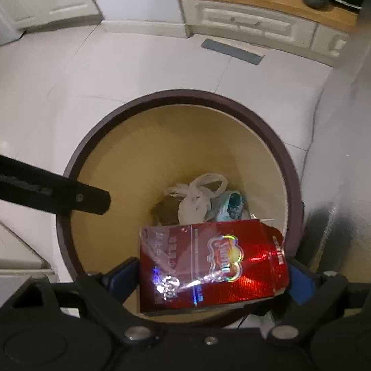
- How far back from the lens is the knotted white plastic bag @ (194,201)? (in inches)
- 16.8 in
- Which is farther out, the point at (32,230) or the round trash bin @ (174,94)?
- the point at (32,230)
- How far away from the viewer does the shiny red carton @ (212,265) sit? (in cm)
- 11.6 cm
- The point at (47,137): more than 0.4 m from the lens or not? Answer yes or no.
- yes
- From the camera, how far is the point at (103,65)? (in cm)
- 95.8 cm
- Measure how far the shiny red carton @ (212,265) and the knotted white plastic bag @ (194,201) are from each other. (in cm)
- 31.1 cm
